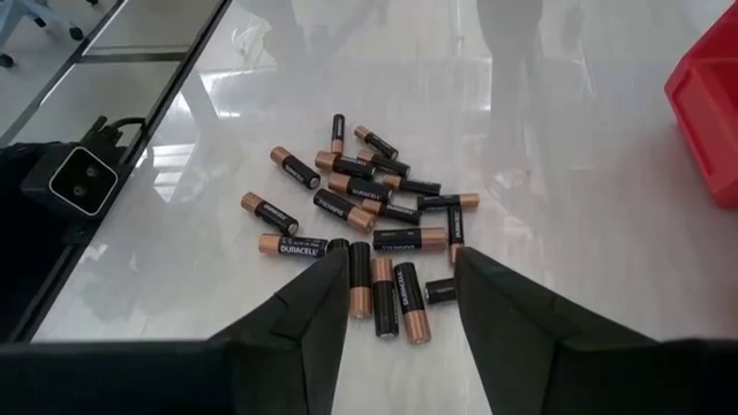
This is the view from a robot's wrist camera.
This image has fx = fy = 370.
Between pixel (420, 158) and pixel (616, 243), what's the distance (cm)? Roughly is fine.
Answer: 15 cm
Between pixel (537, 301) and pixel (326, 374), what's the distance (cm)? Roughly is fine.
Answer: 4 cm
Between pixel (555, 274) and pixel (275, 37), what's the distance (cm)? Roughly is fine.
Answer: 37 cm
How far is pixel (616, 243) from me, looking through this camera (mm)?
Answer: 238 mm
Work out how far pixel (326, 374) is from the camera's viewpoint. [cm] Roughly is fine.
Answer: 8 cm
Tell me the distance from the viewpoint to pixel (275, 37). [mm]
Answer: 421 mm
